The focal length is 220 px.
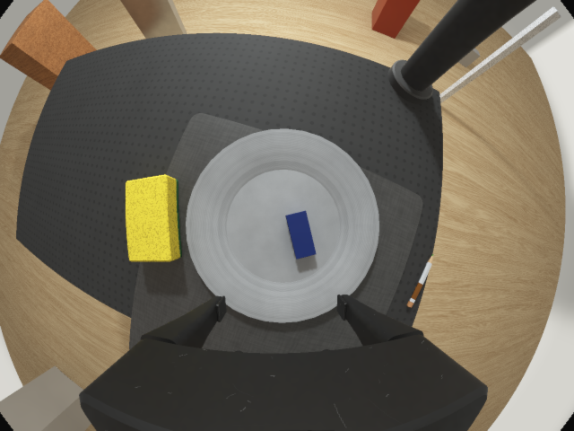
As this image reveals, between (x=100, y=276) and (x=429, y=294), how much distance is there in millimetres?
1592

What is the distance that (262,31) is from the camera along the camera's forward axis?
1149 millimetres

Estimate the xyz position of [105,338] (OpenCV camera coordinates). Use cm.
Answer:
(-136.7, 92.8, 102.8)

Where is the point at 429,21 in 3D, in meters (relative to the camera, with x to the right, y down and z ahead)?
(1.483, -2.017, 1.248)

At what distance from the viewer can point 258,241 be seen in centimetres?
28.1

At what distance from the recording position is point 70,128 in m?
0.273

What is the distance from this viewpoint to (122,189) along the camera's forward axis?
0.915ft

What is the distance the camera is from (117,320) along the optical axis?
1.043 metres

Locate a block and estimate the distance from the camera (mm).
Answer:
(300, 234), 270 mm

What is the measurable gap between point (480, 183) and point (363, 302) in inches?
67.00

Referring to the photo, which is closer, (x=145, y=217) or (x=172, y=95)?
(x=145, y=217)

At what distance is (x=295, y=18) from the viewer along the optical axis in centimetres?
116.6

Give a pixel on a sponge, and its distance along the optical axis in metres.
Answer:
(152, 219), 0.242 metres

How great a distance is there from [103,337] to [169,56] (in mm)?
1838

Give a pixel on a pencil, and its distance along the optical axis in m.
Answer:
(420, 283), 0.289 m

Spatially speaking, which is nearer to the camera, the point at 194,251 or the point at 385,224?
the point at 194,251

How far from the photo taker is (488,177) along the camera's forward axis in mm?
1205

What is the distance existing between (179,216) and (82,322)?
1869mm

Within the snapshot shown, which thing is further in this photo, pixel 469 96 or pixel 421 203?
pixel 469 96

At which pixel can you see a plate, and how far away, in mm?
(257,229), 281 mm

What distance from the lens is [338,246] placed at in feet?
0.934
